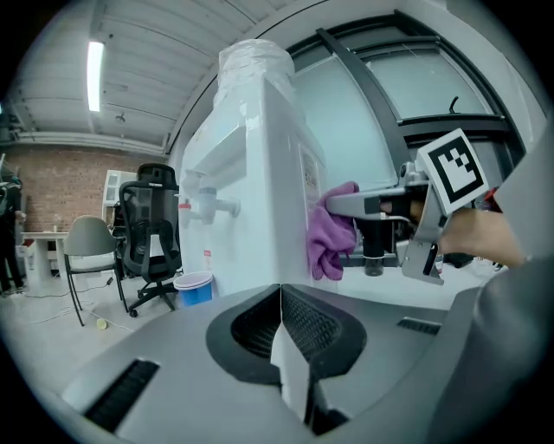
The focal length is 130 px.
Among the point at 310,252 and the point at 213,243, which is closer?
the point at 310,252

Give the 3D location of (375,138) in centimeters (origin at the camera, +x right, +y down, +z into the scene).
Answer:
(52.8, -45.2, 54.3)

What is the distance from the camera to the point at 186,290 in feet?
0.558

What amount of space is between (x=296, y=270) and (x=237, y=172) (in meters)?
0.161

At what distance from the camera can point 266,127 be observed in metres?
0.121

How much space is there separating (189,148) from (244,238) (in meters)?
0.252

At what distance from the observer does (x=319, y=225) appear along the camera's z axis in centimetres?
17.7

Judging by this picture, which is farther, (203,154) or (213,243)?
(213,243)

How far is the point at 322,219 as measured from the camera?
6.93 inches

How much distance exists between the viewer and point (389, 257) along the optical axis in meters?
0.492

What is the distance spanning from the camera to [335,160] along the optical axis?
69.6 cm

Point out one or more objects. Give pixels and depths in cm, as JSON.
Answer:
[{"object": "dispenser", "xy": [252, 200], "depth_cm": 12.4}, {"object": "cloth", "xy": [331, 233], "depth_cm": 16.6}]

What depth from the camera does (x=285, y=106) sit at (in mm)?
165

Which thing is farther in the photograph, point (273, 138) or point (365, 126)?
point (365, 126)

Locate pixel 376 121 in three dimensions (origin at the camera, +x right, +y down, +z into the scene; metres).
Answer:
(0.549, -0.553, 0.516)

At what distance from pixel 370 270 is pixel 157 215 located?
4.362ft

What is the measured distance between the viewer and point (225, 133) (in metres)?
0.150

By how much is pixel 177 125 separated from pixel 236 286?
3.205m
